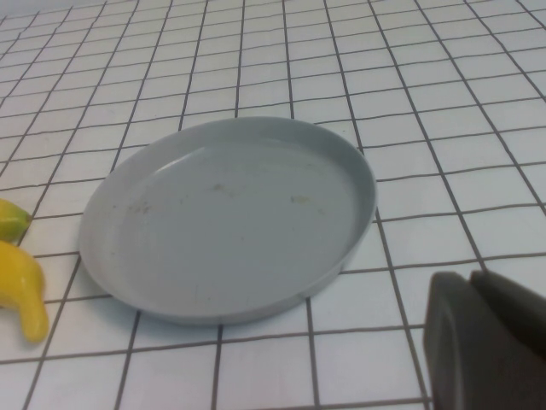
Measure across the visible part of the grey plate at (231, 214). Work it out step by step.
Real span ≈ 19.6 cm
Opposite edges: (81, 220), (371, 220)
Span in pixels = 371 − 81 = 290 px
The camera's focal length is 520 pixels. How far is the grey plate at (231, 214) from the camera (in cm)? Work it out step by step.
Distance = focal length × real span / span in pixels = 520 × 19.6 / 290 = 35.1 cm
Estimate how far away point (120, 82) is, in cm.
57.1
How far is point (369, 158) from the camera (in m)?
0.409
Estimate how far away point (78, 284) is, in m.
0.344
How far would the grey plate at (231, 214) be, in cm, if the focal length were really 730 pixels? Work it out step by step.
Distance = focal length × real span / span in pixels = 730 × 19.6 / 290 = 49.3 cm
